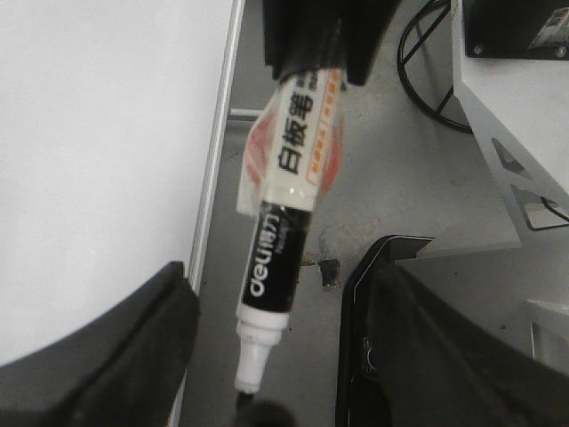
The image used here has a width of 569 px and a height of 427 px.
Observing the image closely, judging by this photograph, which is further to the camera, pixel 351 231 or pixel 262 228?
pixel 351 231

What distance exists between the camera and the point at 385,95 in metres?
1.294

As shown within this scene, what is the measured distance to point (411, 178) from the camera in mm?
1195

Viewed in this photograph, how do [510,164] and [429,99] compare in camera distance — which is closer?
[510,164]

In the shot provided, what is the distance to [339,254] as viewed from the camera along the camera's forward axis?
1111mm

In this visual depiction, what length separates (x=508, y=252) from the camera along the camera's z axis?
563 mm

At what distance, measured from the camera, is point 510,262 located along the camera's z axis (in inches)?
21.98

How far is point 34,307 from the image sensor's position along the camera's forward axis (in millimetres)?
299

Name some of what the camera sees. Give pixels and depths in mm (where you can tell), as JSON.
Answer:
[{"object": "white metal stand", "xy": [508, 134], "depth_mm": 397}, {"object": "black cable", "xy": [404, 76]}, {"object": "marker", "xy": [281, 242], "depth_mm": 118}]

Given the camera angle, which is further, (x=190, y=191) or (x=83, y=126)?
(x=190, y=191)

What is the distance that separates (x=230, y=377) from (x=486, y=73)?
2.848ft

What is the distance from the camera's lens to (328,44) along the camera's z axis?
0.383 feet

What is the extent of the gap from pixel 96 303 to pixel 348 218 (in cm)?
87.1

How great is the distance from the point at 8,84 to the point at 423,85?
3.894 feet

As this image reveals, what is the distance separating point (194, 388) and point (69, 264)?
0.796m

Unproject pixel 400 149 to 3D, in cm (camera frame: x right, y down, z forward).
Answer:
(32.4, -12.6, 122.9)

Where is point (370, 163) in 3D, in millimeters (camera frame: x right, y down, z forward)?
(237, -85, 1214)

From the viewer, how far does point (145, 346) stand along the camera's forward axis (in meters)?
0.085
